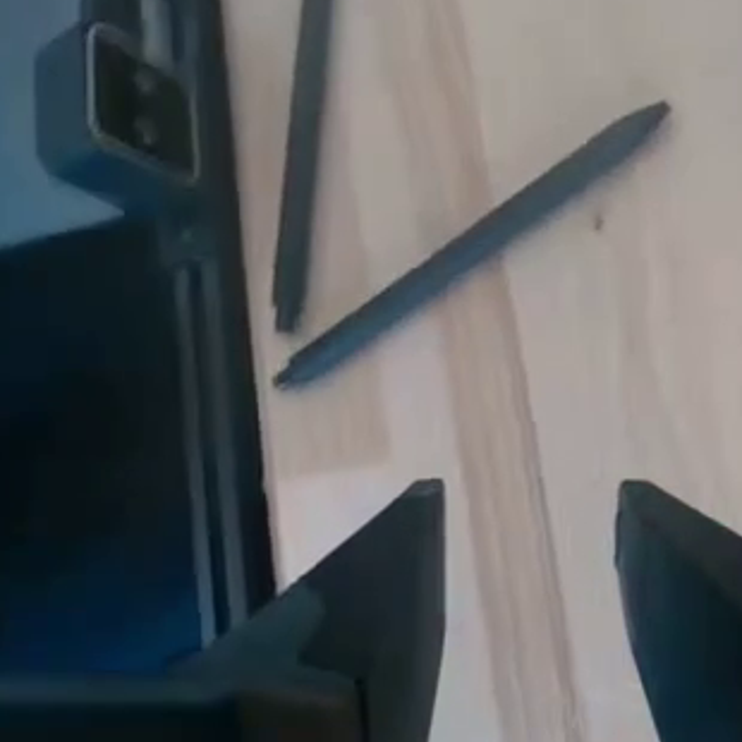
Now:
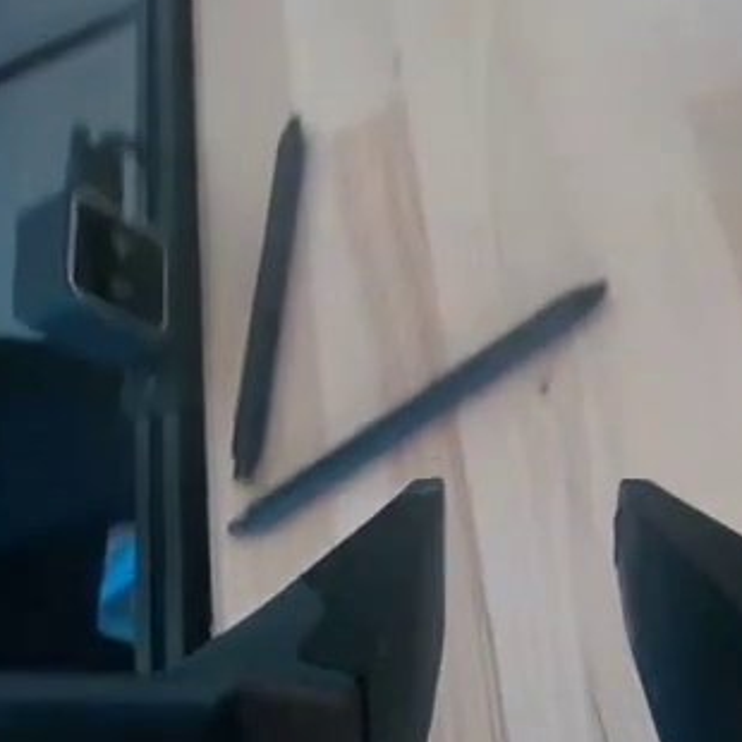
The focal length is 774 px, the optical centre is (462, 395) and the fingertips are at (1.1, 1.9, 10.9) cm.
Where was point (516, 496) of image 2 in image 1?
[569, 341]
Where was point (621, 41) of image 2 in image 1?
out of view
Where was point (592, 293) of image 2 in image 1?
[651, 117]
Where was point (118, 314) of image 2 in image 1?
[145, 159]
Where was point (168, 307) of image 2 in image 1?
[198, 151]
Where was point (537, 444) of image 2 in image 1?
[592, 286]
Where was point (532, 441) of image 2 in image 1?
[586, 283]
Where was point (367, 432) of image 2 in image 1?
[410, 277]
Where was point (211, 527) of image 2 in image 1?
[258, 384]
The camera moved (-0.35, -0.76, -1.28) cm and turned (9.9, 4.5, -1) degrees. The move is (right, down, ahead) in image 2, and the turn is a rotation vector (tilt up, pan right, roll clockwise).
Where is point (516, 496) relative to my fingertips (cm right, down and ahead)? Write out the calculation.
In image 1: (569, 341)
Lens distortion: small
Corrected for the turn = (569, 341) rotated by (-9.9, -4.5, 1) degrees = (507, 476)
Disparity in y = 476 − 496 = -20 px
Pixels from centre = 476 − 395 = 81 px
Depth = (focal length × move down − pixels from centre × move ahead) / disparity = (774 × (-0.76) − 81 × (-1.28)) / (-20) = (-588.24 − (-103.68)) / (-20) = -484.56 / (-20) = 24.2 cm
Right of the camera = (x − centre x) × depth / focal length = (516 − 462) × 24.2 / 774 = 1.7 cm
Down from the camera = (y − centre y) × depth / focal length = (496 − 395) × 24.2 / 774 = 3.2 cm
From the fingertips = (right, down, depth) − fingertips = (1.7, 3.2, 24.2) − (1.1, 1.9, 10.9) = (0.6, 1.3, 13.3) cm
Between the fingers? no
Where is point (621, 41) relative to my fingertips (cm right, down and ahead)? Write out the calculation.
In image 1: out of view, so can't triangulate
Depth by eye ≈ 27.5 cm
Right of the camera = (x − centre x) × depth / focal length = (621 − 462) × 27.5 / 774 = 5.6 cm
Down from the camera = (y − centre y) × depth / focal length = (41 − 395) × 27.5 / 774 = -12.6 cm
From the fingertips = (right, down, depth) − fingertips = (5.6, -12.6, 27.5) − (1.1, 1.9, 10.9) = (4.5, -14.5, 16.6) cm
Between the fingers? no
